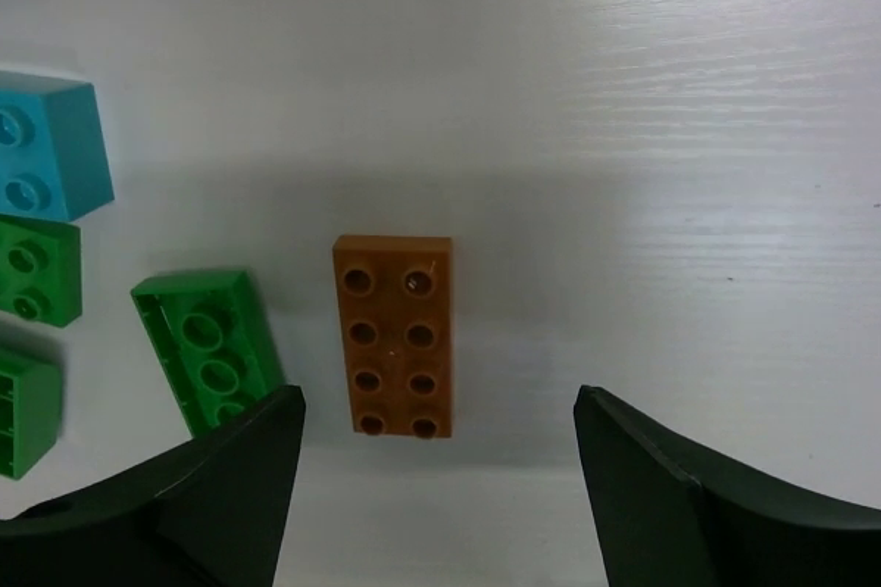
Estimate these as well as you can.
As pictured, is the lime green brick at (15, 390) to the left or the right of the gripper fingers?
left
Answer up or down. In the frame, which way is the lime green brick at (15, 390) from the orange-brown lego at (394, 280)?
down
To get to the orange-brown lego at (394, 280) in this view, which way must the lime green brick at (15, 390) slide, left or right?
right
